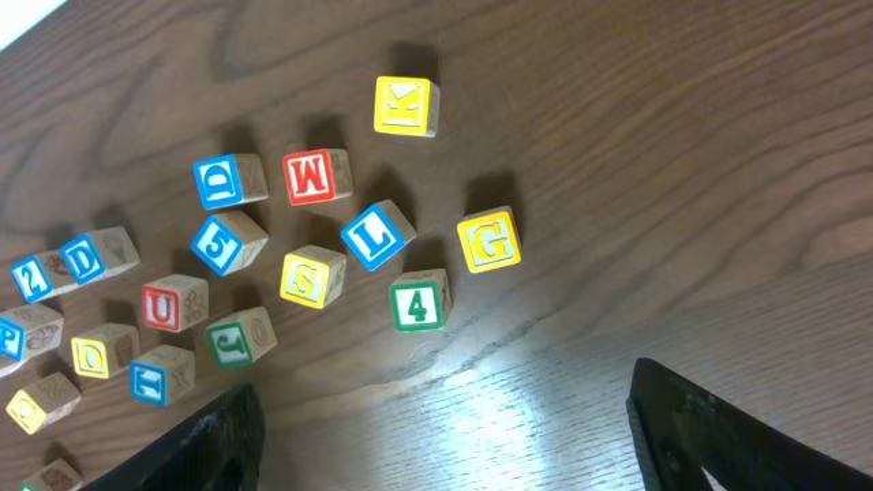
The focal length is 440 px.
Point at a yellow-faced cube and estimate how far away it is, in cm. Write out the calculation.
Location: (486, 229)
Edges: (482, 212), (496, 267)
Size in pixels = √((496 - 482)² + (267 - 212)²) = 57 px
Actual size ≈ 3.2 cm
Depth = focal length · actual size / size in pixels = 440 · 3.2 / 57 = 24.7 cm
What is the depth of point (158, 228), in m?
0.326
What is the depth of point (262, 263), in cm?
31.4
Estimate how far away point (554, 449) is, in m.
0.295
